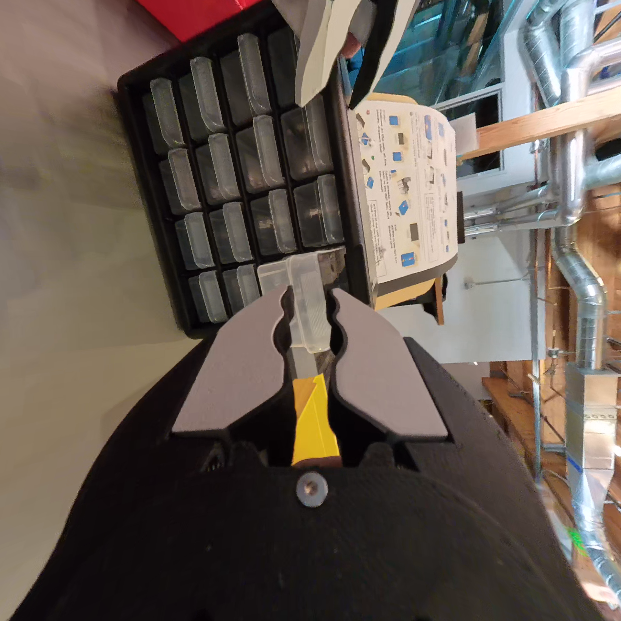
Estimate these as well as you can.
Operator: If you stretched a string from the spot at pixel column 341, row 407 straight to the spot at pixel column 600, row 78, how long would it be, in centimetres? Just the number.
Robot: 414.1
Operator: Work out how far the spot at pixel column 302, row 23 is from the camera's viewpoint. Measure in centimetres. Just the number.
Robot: 16.0
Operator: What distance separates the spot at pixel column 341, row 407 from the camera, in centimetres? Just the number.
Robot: 7.0
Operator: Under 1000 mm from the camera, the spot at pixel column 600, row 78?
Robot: No
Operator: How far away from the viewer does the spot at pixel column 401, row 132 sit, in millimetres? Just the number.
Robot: 438
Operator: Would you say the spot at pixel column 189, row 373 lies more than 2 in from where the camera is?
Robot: Yes
